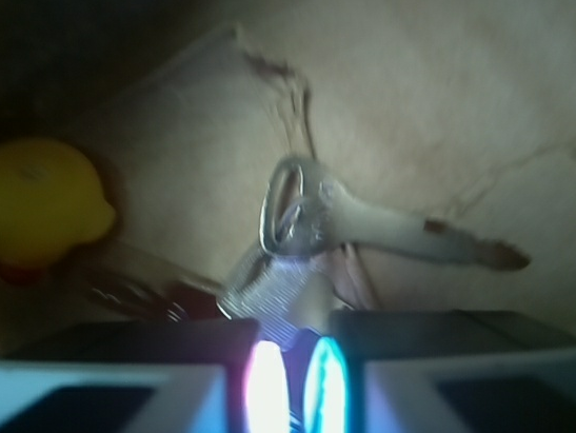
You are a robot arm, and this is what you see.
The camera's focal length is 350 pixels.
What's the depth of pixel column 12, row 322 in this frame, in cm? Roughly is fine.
9 cm from the camera.
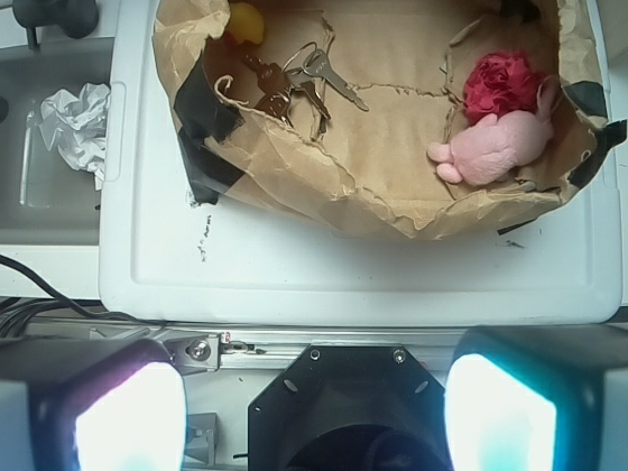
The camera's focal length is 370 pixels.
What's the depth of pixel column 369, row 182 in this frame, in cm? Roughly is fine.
29 cm from the camera.
